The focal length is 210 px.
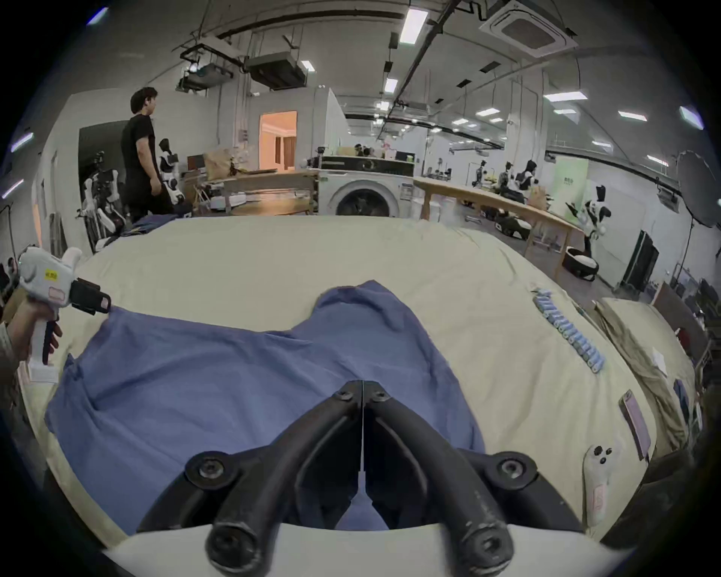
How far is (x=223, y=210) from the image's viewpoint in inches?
125.29

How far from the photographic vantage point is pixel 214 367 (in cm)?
21.7

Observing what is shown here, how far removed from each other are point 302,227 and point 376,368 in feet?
2.023

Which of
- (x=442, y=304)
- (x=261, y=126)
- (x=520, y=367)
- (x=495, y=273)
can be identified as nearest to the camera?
(x=520, y=367)

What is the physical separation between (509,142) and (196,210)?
8064mm

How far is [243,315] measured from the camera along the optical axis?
1.035 feet

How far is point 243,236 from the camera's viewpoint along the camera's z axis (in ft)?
2.052

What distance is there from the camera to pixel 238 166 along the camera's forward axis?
143.1 centimetres

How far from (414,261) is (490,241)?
1.639ft

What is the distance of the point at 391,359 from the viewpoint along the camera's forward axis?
25.8cm

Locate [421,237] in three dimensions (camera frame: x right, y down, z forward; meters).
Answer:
(0.209, -0.176, 0.706)

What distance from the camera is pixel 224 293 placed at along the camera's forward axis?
1.172 feet

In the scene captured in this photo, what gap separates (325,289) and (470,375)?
28.6 centimetres

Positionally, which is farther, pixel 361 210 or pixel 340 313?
pixel 361 210

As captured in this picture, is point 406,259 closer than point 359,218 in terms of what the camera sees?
Yes

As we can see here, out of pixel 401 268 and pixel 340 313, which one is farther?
pixel 401 268

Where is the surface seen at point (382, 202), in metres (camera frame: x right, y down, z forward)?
(0.140, -0.551, 1.288)

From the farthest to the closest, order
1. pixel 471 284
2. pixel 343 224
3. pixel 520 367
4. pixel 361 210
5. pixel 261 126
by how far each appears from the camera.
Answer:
pixel 261 126, pixel 361 210, pixel 343 224, pixel 471 284, pixel 520 367

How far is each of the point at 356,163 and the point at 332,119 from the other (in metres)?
6.082

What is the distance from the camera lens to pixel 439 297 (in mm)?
405

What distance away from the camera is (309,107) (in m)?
4.358

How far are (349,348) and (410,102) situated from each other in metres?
8.500

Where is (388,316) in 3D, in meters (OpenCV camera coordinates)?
(0.043, 0.042, 0.324)
